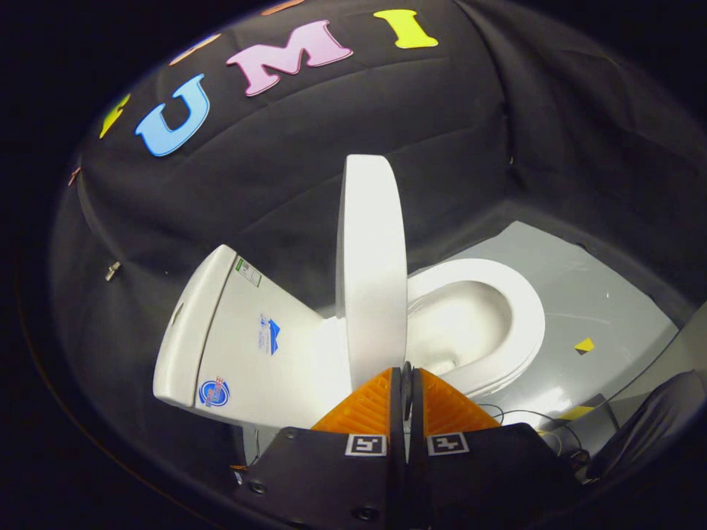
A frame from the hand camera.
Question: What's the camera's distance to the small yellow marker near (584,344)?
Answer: 52.5 centimetres

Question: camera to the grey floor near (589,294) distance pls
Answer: 64.6 centimetres

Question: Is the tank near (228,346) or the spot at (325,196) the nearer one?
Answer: the tank near (228,346)

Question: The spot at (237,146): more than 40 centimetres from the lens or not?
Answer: yes

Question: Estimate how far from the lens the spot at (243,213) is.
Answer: 80.4 centimetres

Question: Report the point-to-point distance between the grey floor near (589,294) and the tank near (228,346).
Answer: 128.3 centimetres

